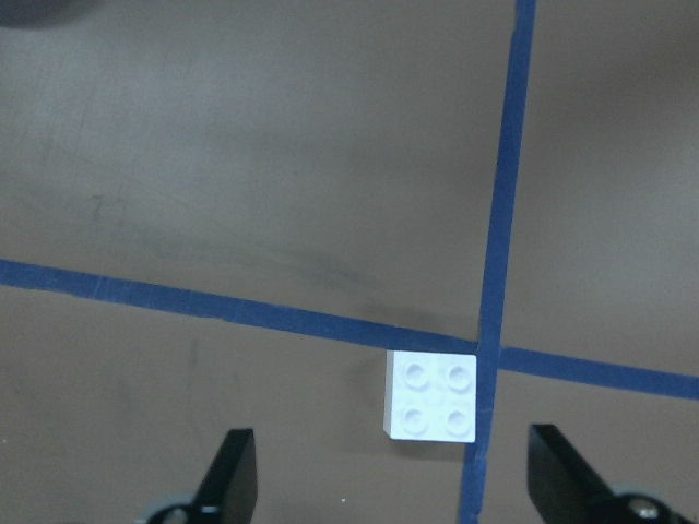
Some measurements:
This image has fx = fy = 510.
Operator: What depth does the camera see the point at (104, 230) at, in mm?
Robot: The camera is 209 millimeters from the point at (104, 230).
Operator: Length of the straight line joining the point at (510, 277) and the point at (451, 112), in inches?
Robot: They're about 3.1 inches apart.
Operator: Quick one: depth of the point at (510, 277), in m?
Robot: It's roughly 0.220 meters from the lens.
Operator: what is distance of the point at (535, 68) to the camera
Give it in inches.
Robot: 9.4 inches, roughly.
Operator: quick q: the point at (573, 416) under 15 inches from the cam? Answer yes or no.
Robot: Yes.
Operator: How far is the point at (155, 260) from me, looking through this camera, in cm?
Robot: Depth: 20.9 centimeters.
